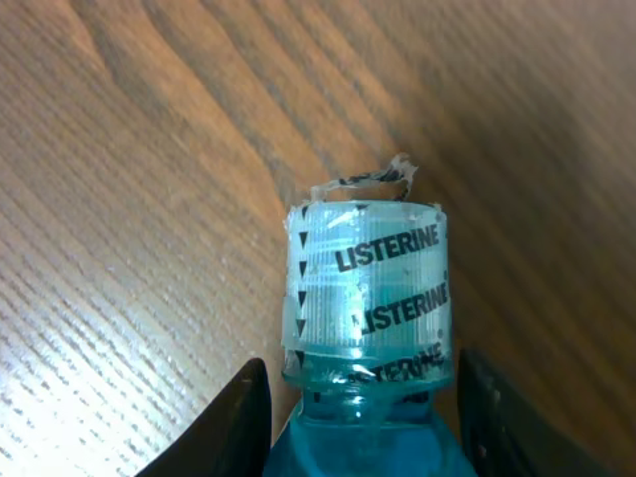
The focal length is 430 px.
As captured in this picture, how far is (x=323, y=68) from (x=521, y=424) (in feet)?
0.375

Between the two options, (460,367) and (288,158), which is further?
(288,158)

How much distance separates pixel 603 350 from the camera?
0.133 m

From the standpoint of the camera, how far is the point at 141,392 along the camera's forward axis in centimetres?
11.8

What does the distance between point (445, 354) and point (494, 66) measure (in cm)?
11.0

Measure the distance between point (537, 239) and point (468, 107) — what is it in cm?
4.9

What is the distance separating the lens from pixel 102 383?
0.117 metres

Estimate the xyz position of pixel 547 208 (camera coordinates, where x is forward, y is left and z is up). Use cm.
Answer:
(13.8, -7.7, 1.0)

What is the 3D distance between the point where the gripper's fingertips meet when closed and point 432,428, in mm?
24

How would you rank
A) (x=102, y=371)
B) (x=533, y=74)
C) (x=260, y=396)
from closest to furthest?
1. (x=260, y=396)
2. (x=102, y=371)
3. (x=533, y=74)

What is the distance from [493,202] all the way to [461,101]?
0.116ft

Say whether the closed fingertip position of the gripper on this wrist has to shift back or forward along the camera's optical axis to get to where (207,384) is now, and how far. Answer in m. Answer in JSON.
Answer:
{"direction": "forward", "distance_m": 0.025}

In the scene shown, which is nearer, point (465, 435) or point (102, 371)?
point (465, 435)

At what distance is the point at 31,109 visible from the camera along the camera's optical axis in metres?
0.126

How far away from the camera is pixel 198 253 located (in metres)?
0.124

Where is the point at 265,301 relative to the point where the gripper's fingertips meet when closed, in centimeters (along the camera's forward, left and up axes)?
(3.0, 2.3, 1.7)

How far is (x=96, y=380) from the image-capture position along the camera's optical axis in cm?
11.7

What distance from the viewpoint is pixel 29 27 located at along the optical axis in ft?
0.422

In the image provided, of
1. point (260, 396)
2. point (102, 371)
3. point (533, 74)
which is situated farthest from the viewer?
point (533, 74)

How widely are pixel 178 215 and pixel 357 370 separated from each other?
75 millimetres

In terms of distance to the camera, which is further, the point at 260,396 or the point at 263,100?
the point at 263,100

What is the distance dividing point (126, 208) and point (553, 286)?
132 mm

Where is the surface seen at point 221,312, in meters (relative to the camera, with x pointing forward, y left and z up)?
(0.123, 0.026, -0.021)

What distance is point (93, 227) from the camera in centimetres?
12.3

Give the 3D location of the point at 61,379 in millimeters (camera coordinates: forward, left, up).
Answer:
(117, 66, -37)

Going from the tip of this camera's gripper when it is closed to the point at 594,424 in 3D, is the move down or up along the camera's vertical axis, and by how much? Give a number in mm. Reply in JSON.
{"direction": "down", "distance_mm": 25}

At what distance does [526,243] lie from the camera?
135 mm
